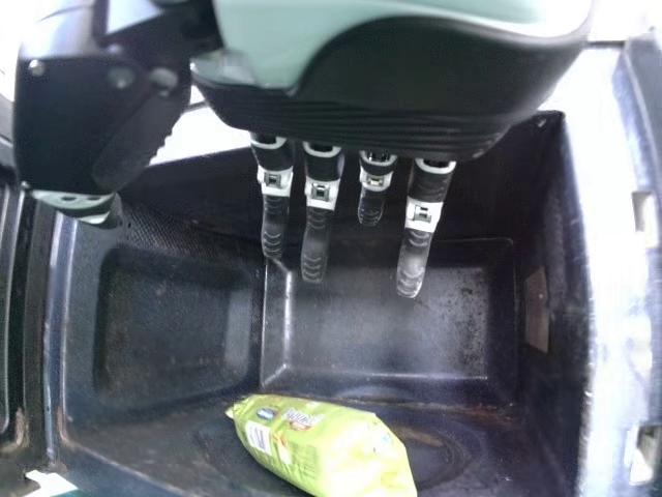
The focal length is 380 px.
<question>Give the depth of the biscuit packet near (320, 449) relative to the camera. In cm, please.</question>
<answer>Roughly 16.4 centimeters.</answer>
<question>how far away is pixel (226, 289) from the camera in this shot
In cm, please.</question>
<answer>Roughly 41.6 centimeters.</answer>
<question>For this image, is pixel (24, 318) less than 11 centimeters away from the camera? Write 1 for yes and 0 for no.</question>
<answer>0</answer>
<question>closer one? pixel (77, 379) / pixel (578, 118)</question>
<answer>The nearer one is pixel (578, 118).</answer>
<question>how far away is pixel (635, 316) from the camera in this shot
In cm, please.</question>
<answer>I'd say 11.8 centimeters.</answer>
